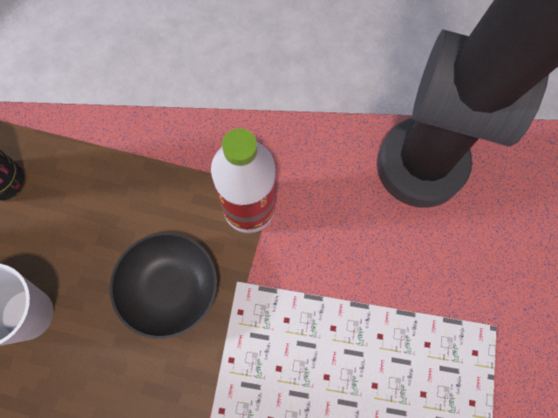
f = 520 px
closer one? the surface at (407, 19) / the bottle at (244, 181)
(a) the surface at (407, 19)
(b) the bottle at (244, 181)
(b)

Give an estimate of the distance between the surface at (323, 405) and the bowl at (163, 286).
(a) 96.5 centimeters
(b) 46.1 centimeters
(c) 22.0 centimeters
(c)

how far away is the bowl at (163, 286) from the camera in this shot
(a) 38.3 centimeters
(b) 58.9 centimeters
(b)

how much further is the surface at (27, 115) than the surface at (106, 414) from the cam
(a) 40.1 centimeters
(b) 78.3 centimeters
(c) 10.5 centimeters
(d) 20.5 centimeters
(c)

